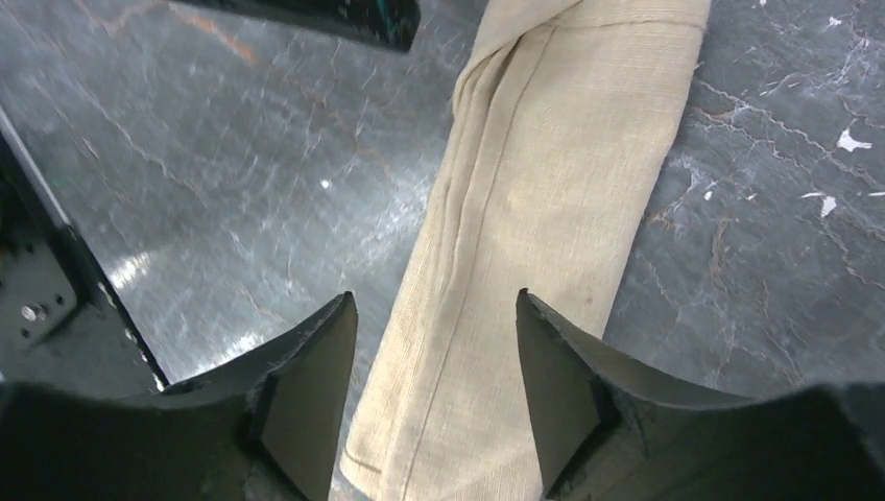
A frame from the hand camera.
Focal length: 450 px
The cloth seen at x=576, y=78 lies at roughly 18.0 centimetres from the camera.
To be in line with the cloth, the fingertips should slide 5.6 centimetres to the right.
